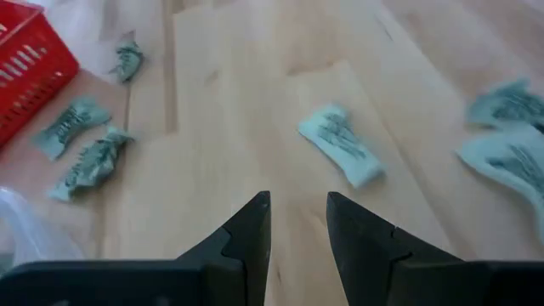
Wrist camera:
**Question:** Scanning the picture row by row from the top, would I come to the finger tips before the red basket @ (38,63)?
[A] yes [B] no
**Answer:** [B] no

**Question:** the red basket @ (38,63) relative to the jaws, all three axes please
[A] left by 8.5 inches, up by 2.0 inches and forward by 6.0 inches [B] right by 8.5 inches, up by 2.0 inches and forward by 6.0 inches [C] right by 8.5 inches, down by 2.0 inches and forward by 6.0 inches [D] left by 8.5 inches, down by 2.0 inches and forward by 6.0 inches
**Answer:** [A] left by 8.5 inches, up by 2.0 inches and forward by 6.0 inches

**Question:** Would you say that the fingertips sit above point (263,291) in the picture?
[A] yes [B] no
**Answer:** [A] yes

